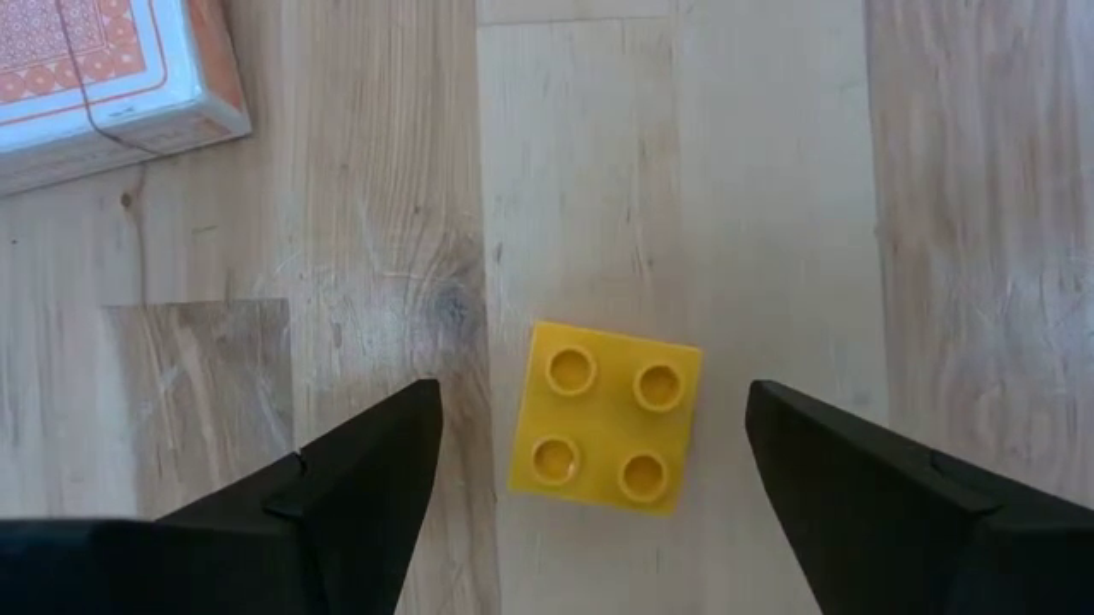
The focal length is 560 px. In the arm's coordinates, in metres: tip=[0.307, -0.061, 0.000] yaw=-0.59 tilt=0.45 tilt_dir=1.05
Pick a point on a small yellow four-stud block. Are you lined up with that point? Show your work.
Small yellow four-stud block: pixel (609, 419)
Spot straight below the gripper: (601, 409)
Offset right in the image ≈ 0.001 m
Offset up in the image ≈ -0.001 m
Image right, in the arm's axes = (cos(yaw), sin(yaw)) = (cos(-0.59), sin(-0.59)) = (0.831, -0.556)
Image up, in the arm's axes = (-sin(yaw), cos(yaw)) = (0.556, 0.831)
Move = offset right · image right + offset up · image up = 0.001 · (0.831, -0.556) + (-0.001) · (0.556, 0.831) = (0.000, -0.001) m
New position = tip + move = (0.307, -0.061) + (0.000, -0.001) = (0.307, -0.062) m
Length of the move = √(0.000² + (-0.001)²) = 0.001 m
Lined up (within 0.02 m)? 0.001 < 0.02, so yes
